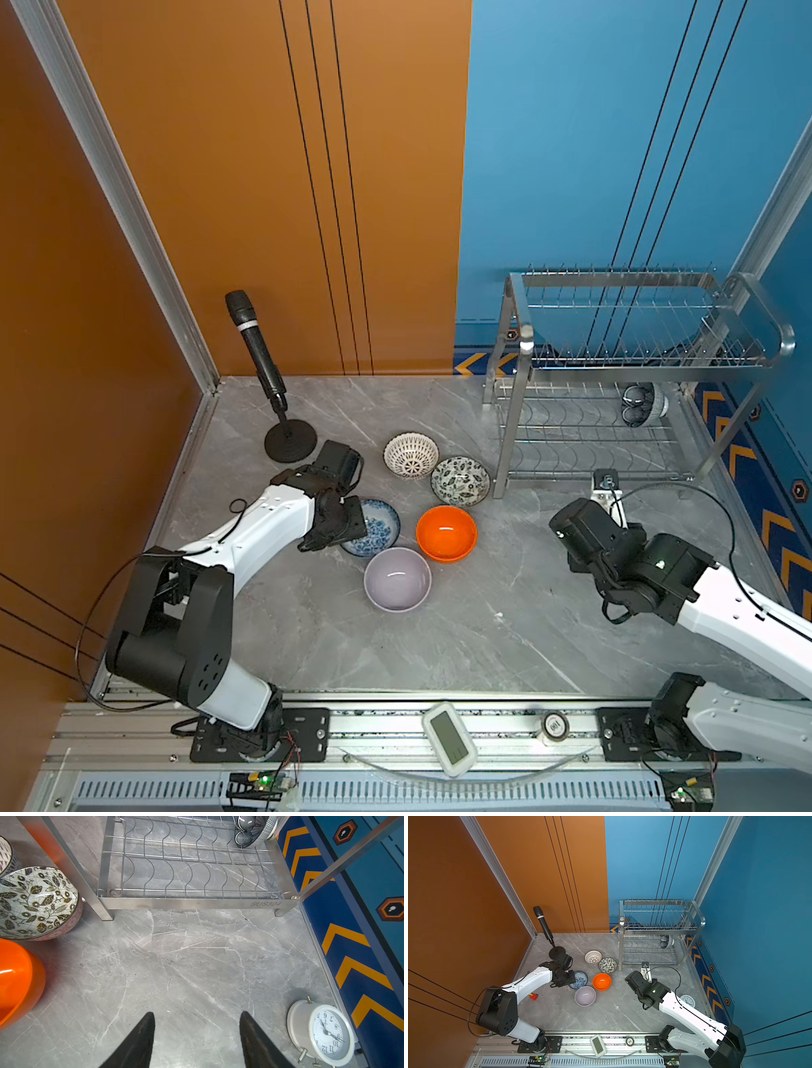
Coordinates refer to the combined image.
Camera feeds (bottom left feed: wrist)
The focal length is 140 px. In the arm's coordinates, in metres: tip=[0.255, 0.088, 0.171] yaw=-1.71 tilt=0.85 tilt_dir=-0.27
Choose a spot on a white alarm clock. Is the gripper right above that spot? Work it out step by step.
White alarm clock: pixel (323, 1032)
Going straight down, the gripper lands at: (184, 1007)
Gap right in the picture ~ 0.227 m
Gap up in the picture ~ -0.033 m
Picture right, in the arm's axes = (cos(yaw), sin(yaw)) = (cos(-1.71), sin(-1.71)) = (-0.139, -0.990)
Picture up, in the arm's axes = (-sin(yaw), cos(yaw)) = (0.990, -0.139)
Move = gap right * picture right + gap up * picture up = 0.227 * (-0.139, -0.990) + (-0.033) * (0.990, -0.139) = (-0.064, -0.220) m
Target = tip + move = (0.255, 0.088) + (-0.064, -0.220) = (0.191, -0.132) m
Length of the move = sqrt((-0.064)**2 + (-0.220)**2) = 0.229 m
Lined up (within 0.02 m)? 0.229 >= 0.02, so no
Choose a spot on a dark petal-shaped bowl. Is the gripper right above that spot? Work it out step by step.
Dark petal-shaped bowl: pixel (253, 829)
Going straight down, the gripper lands at: (184, 1007)
Gap right in the picture ~ 0.162 m
Gap up in the picture ~ 0.399 m
Picture right, in the arm's axes = (cos(yaw), sin(yaw)) = (cos(-1.71), sin(-1.71)) = (-0.139, -0.990)
Picture up, in the arm's axes = (-sin(yaw), cos(yaw)) = (0.990, -0.139)
Move = gap right * picture right + gap up * picture up = 0.162 * (-0.139, -0.990) + 0.399 * (0.990, -0.139) = (0.372, -0.216) m
Target = tip + move = (0.255, 0.088) + (0.372, -0.216) = (0.627, -0.128) m
Length of the move = sqrt(0.372**2 + (-0.216)**2) = 0.430 m
Lined up (within 0.02 m)? 0.430 >= 0.02, so no
